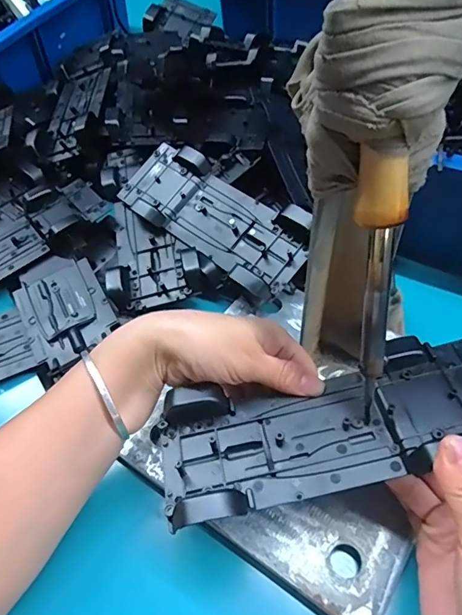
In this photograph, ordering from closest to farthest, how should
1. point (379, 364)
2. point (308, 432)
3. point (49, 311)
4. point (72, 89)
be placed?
point (379, 364) < point (308, 432) < point (49, 311) < point (72, 89)

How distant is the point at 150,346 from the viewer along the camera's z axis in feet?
0.875

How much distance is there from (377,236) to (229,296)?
201 mm

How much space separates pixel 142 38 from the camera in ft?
1.824

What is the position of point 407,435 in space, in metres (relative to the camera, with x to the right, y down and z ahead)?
(0.095, 0.069, 0.255)

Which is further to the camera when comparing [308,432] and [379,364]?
[308,432]

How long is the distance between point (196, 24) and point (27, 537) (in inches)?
23.07

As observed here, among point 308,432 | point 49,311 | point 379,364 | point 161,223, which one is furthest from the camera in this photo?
point 161,223

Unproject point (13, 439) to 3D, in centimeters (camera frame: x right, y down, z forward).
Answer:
(-11.6, 7.1, 25.1)

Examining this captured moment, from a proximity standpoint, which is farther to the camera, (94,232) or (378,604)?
(94,232)

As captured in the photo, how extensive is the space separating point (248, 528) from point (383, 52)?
25.6cm

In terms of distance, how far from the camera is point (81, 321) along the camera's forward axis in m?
0.371

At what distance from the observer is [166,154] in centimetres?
45.7

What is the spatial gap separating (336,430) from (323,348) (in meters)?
0.099

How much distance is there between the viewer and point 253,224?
409mm

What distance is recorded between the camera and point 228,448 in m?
0.273

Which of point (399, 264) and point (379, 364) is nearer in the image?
point (379, 364)

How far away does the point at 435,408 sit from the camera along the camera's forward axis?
264 millimetres

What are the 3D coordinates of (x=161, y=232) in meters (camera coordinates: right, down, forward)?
(-0.064, -0.070, 0.438)

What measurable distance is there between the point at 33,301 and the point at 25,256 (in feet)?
0.187

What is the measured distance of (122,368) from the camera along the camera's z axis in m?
0.264

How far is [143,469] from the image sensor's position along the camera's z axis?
12.33 inches

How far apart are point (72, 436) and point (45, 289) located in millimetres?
185
